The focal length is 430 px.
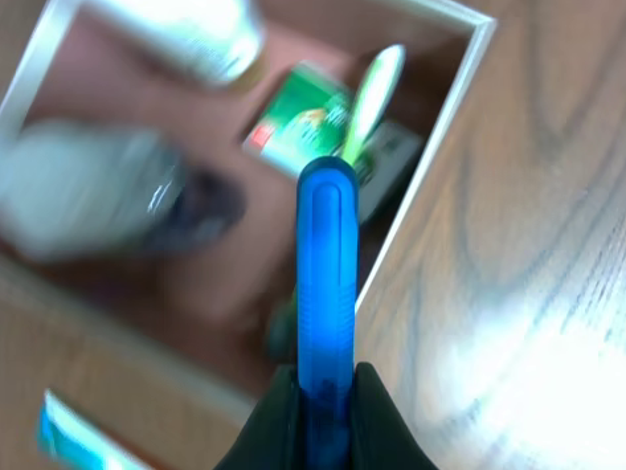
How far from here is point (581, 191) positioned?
251 millimetres

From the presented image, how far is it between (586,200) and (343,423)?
241mm

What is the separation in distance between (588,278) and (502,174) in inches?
3.08

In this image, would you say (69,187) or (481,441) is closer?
(69,187)

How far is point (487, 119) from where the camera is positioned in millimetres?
260

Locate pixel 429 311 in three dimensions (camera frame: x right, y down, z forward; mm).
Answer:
(71, 47, 260)

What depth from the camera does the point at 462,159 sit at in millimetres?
261

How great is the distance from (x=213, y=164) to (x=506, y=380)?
22.5 centimetres

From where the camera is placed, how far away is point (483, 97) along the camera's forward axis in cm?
26.1

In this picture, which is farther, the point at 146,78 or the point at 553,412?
the point at 146,78

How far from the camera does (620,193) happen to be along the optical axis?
0.25m

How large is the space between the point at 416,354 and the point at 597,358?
103 mm

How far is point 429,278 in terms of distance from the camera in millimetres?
261

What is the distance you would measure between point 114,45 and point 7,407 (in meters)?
0.25

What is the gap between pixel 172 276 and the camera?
283 millimetres

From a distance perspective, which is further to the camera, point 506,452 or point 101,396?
point 101,396

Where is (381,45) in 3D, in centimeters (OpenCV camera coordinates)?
(3.6, -10.0, 22.6)

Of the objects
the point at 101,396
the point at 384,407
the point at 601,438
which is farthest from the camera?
the point at 101,396

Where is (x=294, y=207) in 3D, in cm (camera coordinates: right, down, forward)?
(-1.2, -1.8, 28.1)

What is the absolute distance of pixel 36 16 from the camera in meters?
0.31

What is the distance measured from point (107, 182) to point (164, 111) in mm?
131

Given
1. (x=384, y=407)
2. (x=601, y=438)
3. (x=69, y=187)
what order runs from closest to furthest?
(x=384, y=407), (x=69, y=187), (x=601, y=438)

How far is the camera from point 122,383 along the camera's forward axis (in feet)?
0.94
